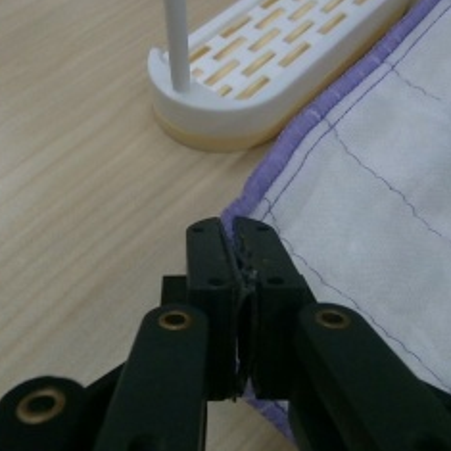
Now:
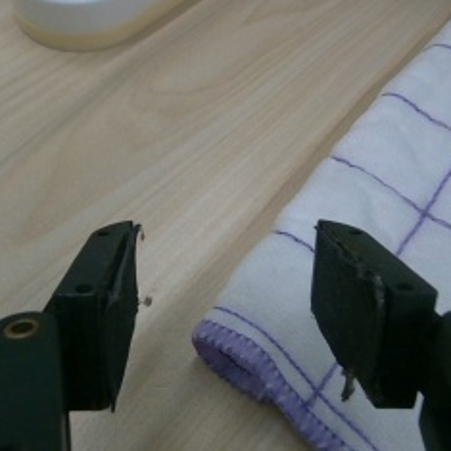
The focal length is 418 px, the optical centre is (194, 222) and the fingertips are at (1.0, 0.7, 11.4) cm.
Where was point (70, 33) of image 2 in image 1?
[219, 137]
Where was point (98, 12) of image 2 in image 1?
[253, 114]
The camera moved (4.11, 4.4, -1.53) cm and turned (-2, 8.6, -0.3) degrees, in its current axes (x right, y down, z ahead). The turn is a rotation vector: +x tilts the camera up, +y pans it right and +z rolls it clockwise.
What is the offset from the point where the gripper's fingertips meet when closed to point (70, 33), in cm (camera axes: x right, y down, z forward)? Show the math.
In image 1: (219, 137)
Lens distortion: small
Without the rotation = (219, 137) rotated by (2, -8.6, 0.3) degrees = (157, 121)
Shift in y = 121 − 33 = 88 px
Pixels from centre = 121 − 222 = -101 px
Depth = (focal length × move down − pixels from centre × move ahead) ÷ shift = (418 × 4.4 − (-101) × (-1.53)) ÷ 88 = (1839.2 − 154.53) ÷ 88 = 1684.67 ÷ 88 = 19.1 cm
Right of the camera = (x − centre x) × depth ÷ focal length = (70 − 194) × 19.1 ÷ 418 = -5.7 cm
Down from the camera = (y − centre y) × depth ÷ focal length = (33 − 222) × 19.1 ÷ 418 = -8.6 cm
Offset = (right, down, depth) − fingertips = (-5.7, -8.6, 19.1) − (1.0, 0.7, 11.4) = (-6.7, -9.3, 7.7) cm
Between the fingers? no
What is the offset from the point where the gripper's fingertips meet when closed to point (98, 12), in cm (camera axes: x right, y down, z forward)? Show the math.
In image 1: (253, 114)
Lens distortion: small
Without the rotation = (253, 114) rotated by (2, -8.6, 0.3) degrees = (191, 100)
Shift in x = 191 − 98 = 93 px
Pixels from centre = 191 − 194 = -3 px
Depth = (focal length × move right − pixels from centre × move ahead) ÷ shift = (418 × 4.11 − (-3) × (-1.53)) ÷ 93 = (1717.98 − 4.59) ÷ 93 = 1713.39 ÷ 93 = 18.4 cm
Right of the camera = (x − centre x) × depth ÷ focal length = (98 − 194) × 18.4 ÷ 418 = -4.2 cm
Down from the camera = (y − centre y) × depth ÷ focal length = (12 − 222) × 18.4 ÷ 418 = -9.2 cm
Offset = (right, down, depth) − fingertips = (-4.2, -9.2, 18.4) − (1.0, 0.7, 11.4) = (-5.2, -9.9, 7.0) cm
Between the fingers? no
